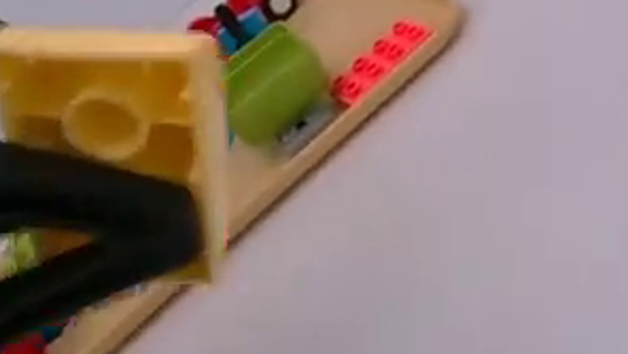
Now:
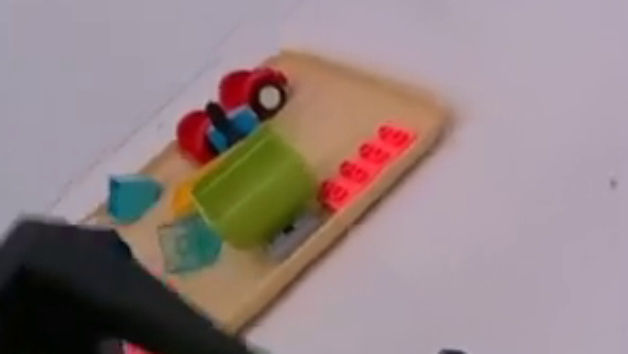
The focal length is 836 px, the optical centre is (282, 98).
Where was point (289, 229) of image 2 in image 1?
[301, 125]
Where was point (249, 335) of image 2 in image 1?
[251, 235]
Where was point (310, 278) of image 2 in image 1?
[322, 172]
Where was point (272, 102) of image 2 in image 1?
[283, 7]
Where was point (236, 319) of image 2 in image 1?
[246, 213]
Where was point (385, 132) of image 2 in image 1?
[400, 28]
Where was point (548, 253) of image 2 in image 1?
[567, 136]
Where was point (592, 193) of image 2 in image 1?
[614, 78]
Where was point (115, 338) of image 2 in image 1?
moved
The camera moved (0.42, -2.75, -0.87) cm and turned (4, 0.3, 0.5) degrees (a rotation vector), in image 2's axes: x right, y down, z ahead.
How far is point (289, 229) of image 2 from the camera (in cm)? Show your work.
Same point in image 1: (301, 125)
Lens distortion: small
Without the rotation = (301, 125) rotated by (-4, -0.3, -0.5) degrees = (297, 183)
Parallax in y = 183 - 229 = -46 px
Pixels from centre = 183 - 98 = 85 px
Depth = (focal length * move down - pixels from centre * move ahead) / parallax = (836 * (-2.75) - 85 * (-0.87)) / (-46) = (-2299 - (-73.95)) / (-46) = -2225.05 / (-46) = 48.4 cm
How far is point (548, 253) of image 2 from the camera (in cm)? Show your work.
Same point in image 1: (567, 136)
Lens distortion: small
Without the rotation = (567, 136) rotated by (-4, -0.3, -0.5) degrees = (564, 192)
Parallax in y = 192 - 253 = -61 px
Pixels from centre = 192 - 98 = 94 px
Depth = (focal length * move down - pixels from centre * move ahead) / parallax = (836 * (-2.75) - 94 * (-0.87)) / (-61) = (-2299 - (-81.78)) / (-61) = -2217.22 / (-61) = 36.3 cm
